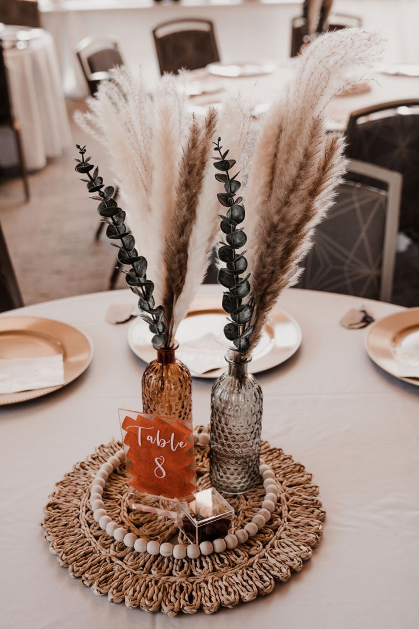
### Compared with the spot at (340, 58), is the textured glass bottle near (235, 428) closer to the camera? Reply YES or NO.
NO

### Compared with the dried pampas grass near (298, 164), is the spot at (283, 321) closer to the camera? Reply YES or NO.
NO

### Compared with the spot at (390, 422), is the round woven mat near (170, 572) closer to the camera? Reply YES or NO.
YES

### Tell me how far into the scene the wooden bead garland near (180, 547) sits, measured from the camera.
51.7in

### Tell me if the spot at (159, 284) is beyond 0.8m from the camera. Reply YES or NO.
YES

